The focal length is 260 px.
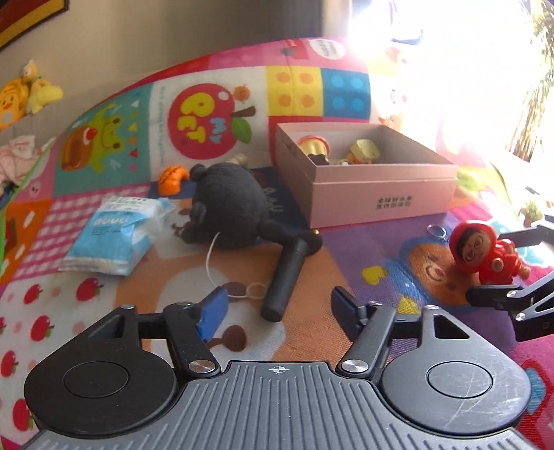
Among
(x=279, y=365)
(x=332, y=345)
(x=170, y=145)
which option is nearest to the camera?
(x=279, y=365)

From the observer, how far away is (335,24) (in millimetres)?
542

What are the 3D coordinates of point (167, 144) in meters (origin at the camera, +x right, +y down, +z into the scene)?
(-0.176, -0.135, 0.372)

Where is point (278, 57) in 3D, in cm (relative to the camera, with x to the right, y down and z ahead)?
(0.2, -30.8, 39.2)

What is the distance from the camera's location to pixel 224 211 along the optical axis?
0.206m

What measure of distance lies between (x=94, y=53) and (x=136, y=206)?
3.941ft

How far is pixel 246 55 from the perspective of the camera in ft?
1.283

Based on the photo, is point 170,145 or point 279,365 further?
point 170,145

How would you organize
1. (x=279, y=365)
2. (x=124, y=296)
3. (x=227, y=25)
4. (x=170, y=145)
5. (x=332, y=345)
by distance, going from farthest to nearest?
1. (x=227, y=25)
2. (x=170, y=145)
3. (x=124, y=296)
4. (x=332, y=345)
5. (x=279, y=365)

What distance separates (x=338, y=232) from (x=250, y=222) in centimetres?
9.8

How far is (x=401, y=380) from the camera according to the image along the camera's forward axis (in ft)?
0.169

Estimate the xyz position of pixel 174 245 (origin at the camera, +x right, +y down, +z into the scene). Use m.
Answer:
(-0.104, 0.017, 0.247)

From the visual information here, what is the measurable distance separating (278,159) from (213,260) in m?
0.217

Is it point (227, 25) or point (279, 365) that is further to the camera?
point (227, 25)

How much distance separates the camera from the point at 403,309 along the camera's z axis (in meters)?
0.177

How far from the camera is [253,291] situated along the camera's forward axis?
201 millimetres

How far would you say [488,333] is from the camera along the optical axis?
0.478 ft

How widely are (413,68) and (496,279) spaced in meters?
0.487

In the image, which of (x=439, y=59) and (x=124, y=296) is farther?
(x=439, y=59)

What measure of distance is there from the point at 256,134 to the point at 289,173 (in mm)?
127

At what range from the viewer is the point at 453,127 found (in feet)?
1.621

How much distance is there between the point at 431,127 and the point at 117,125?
63.6cm

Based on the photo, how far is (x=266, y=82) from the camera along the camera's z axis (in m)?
0.386
